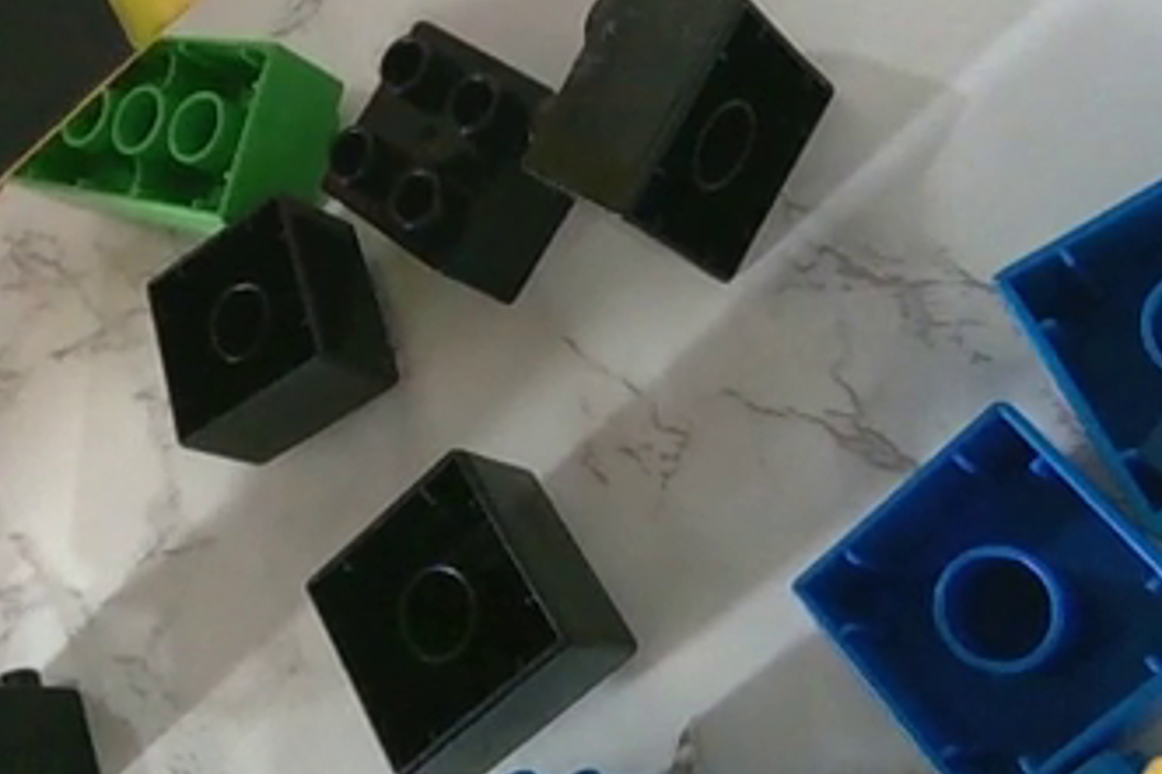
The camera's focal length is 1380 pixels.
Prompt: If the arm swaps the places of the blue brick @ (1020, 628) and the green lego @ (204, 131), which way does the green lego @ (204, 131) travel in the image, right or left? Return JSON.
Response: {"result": "right"}

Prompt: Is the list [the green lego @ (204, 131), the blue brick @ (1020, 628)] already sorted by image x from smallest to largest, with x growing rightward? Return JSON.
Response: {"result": "yes"}

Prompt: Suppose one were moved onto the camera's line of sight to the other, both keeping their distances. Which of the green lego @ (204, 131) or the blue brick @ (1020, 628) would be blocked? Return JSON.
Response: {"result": "the green lego"}

